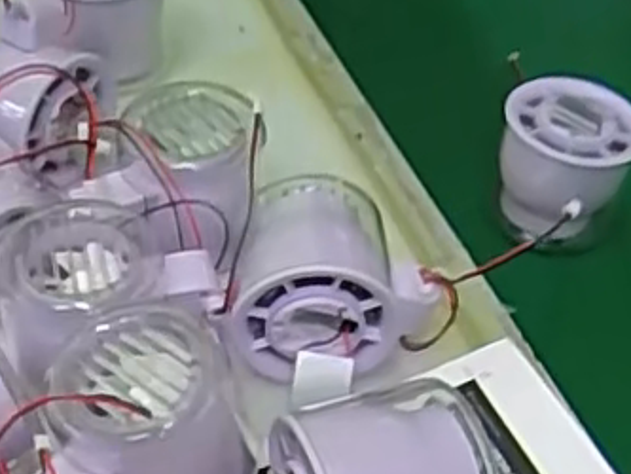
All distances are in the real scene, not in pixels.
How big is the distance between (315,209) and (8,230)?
4.36 inches

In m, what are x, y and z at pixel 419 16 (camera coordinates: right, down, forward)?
(0.074, -0.156, 0.773)

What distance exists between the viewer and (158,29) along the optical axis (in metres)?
0.516

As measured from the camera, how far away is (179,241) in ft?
1.298

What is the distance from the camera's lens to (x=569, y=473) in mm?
370

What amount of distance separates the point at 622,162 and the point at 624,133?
0.013 meters

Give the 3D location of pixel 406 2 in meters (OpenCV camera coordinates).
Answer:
(0.064, -0.165, 0.770)

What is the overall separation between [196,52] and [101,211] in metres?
0.173

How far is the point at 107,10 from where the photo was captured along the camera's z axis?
493mm

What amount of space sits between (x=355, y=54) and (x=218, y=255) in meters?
0.431

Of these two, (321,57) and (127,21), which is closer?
(127,21)

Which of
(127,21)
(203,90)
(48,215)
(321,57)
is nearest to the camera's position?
(48,215)

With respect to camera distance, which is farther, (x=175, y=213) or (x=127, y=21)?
(x=127, y=21)

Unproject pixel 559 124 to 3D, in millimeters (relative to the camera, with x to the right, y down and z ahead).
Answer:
(103, -47, 458)

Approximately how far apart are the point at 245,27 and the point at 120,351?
30.0 cm

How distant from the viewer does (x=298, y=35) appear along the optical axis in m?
0.591

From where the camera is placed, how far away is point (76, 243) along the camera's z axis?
0.383 m

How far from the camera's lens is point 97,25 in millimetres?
499

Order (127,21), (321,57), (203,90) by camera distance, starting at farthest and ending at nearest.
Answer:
(321,57) > (127,21) > (203,90)

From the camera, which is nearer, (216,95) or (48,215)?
(48,215)

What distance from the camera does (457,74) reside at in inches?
30.98

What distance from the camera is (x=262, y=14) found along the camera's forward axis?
0.600 metres

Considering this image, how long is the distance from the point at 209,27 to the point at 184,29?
1.01 inches
